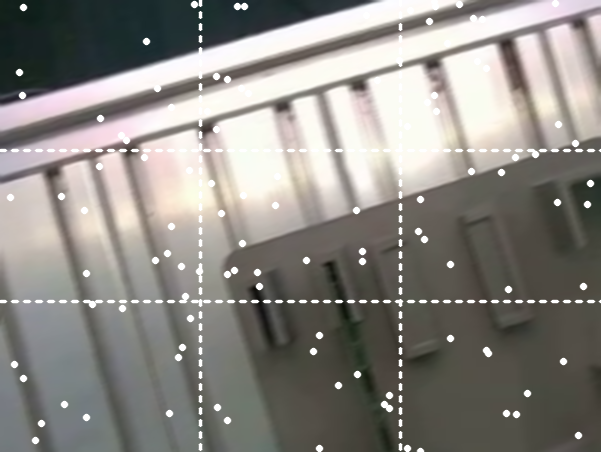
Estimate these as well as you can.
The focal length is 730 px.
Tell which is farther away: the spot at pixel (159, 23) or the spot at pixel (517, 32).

the spot at pixel (159, 23)

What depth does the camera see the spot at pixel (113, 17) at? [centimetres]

about 123.8 cm

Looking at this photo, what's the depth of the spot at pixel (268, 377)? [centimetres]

about 36.5 cm

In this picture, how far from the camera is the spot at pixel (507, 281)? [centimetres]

about 34.5 cm

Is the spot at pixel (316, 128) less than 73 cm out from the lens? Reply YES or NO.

YES

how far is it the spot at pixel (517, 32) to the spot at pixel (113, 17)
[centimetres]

about 99.6 cm

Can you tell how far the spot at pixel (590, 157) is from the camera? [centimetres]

about 35.1 cm

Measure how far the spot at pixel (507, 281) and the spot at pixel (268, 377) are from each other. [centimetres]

about 12.6 cm

